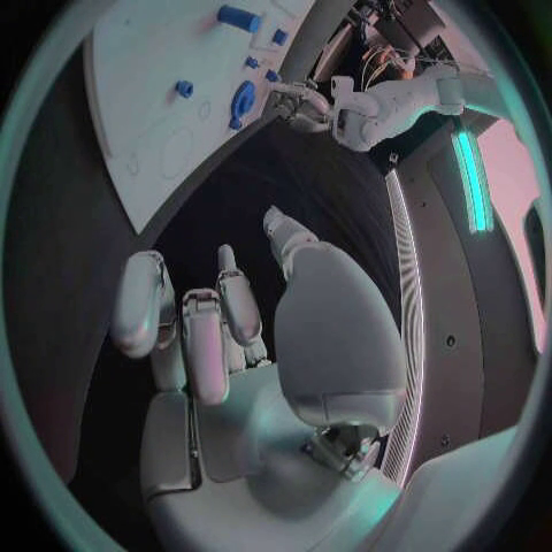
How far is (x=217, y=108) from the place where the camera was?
179 mm

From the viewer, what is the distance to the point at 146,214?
165mm

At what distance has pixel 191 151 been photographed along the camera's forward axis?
18.9 cm

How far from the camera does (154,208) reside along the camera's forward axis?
176 millimetres

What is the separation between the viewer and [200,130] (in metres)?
0.18

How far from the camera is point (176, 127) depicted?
13.1cm

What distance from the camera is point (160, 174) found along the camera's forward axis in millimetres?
153

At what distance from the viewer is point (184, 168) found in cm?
19.8
